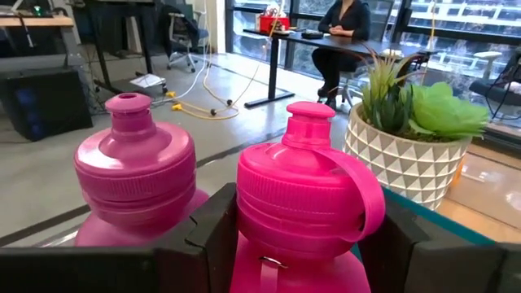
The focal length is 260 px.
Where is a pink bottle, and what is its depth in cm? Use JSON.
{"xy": [303, 204], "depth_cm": 7.6}
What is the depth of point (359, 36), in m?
2.420
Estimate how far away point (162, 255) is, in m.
0.049
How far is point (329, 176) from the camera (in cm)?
7.7
